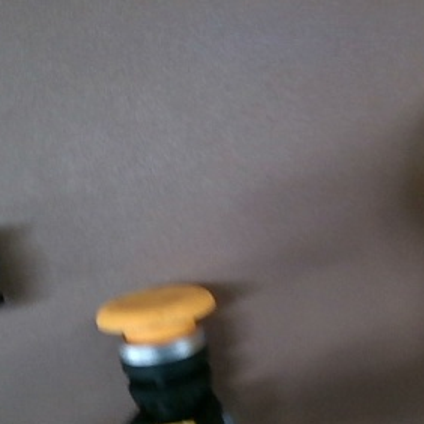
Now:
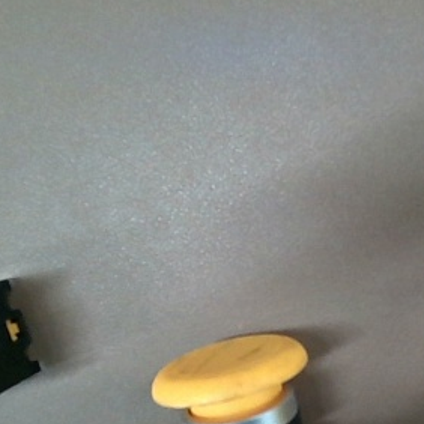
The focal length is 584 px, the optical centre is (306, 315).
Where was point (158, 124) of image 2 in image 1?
[112, 116]
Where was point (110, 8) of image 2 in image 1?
[79, 22]
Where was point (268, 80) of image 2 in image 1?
[199, 93]
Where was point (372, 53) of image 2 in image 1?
[278, 82]
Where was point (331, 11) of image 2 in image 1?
[250, 47]
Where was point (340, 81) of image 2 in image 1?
[253, 100]
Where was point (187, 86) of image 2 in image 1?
[136, 90]
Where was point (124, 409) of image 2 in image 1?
[71, 337]
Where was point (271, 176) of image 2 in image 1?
[197, 166]
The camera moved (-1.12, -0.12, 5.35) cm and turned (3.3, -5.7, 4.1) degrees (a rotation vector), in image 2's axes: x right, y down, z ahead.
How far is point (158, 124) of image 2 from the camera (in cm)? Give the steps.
In image 1: (112, 116)
Lens distortion: small
Corrected for the turn = (112, 116) rotated by (-3.3, 5.7, -4.1) degrees = (165, 169)
Parallax in y = 169 − 124 = 45 px
Pixels from centre = 169 − 315 = -146 px
Depth = (focal length × move down − pixels from centre × move ahead) / parallax = (584 × (-0.12) − (-146) × 5.35) / 45 = (-70.08 − (-781.1)) / 45 = 711.02 / 45 = 15.8 cm
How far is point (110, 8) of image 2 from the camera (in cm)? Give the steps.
In image 1: (79, 22)
Lens distortion: small
Corrected for the turn = (79, 22) rotated by (-3.3, 5.7, -4.1) degrees = (131, 86)
Parallax in y = 86 − 8 = 78 px
Pixels from centre = 86 − 315 = -229 px
Depth = (focal length × move down − pixels from centre × move ahead) / parallax = (584 × (-0.12) − (-229) × 5.35) / 78 = (-70.08 − (-1225.15)) / 78 = 1155.07 / 78 = 14.8 cm
